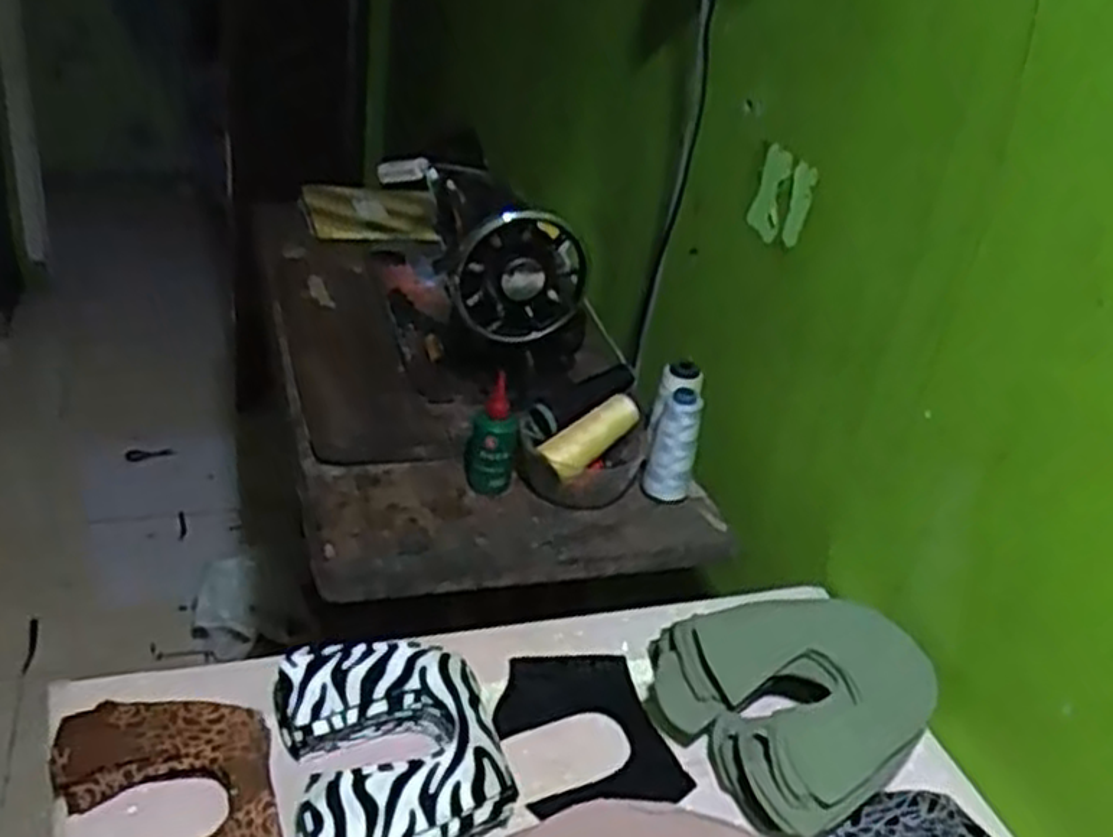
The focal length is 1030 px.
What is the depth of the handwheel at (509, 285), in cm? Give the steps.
Edge pixels: (449, 276), (586, 276)
True size ≈ 13.6 cm
Apparent size = 586 - 449 = 137 px
Distance from the camera = focal length × true size / apparent size = 1030 × 13.6 / 137 = 102.2 cm
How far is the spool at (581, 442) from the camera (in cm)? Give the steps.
Edge pixels: (549, 465), (638, 406)
True size ≈ 10.2 cm
Apparent size = √((638 - 549)² + (465 - 406)²) = 107 px
Distance from the camera = focal length × true size / apparent size = 1030 × 10.2 / 107 = 98.2 cm
